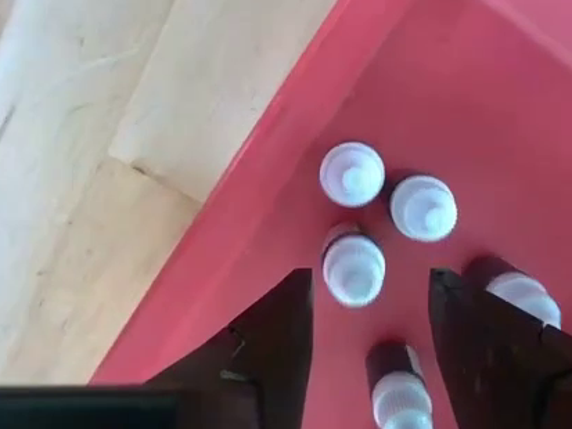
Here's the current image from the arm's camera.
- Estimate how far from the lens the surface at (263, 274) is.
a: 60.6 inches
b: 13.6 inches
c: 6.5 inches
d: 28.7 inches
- c: 6.5 inches
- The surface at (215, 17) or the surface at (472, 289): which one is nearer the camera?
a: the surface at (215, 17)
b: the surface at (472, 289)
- b: the surface at (472, 289)
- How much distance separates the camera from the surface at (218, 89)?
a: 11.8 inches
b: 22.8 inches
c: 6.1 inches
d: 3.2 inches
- c: 6.1 inches
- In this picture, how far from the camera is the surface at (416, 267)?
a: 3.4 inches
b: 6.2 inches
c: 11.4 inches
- b: 6.2 inches
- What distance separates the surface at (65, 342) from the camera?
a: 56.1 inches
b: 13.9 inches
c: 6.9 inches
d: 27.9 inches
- c: 6.9 inches
